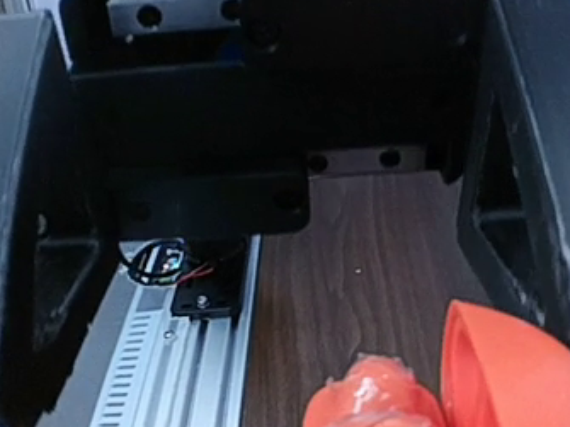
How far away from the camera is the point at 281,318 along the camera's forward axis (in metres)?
0.524

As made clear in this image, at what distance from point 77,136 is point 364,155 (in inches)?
2.81

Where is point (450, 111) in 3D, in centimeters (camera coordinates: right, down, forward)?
(4.2, -2.6, 14.2)

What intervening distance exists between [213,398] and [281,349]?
75mm

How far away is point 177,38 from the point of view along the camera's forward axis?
0.426 feet

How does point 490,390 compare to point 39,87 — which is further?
point 39,87

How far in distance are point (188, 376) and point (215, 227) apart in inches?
14.27

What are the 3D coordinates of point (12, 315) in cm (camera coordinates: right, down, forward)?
(-4.2, 1.6, 8.1)

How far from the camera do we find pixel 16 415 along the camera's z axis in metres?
0.079

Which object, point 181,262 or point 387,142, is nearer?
point 387,142

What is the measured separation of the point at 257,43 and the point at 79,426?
42.6 cm

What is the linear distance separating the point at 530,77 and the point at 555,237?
3.0 cm

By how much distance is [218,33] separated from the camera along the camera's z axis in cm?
12.8

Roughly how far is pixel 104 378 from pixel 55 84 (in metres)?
0.436

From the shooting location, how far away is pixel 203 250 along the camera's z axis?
0.601m

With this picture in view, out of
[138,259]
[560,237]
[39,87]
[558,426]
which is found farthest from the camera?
[138,259]

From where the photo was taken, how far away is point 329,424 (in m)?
0.074

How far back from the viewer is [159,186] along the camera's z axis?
5.47 inches

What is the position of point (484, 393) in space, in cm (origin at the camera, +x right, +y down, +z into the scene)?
(2.4, 2.2, 6.5)

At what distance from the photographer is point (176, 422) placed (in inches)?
17.13

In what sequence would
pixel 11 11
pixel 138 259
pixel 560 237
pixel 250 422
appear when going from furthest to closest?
pixel 11 11, pixel 138 259, pixel 250 422, pixel 560 237

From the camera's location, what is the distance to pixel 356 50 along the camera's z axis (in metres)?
0.116
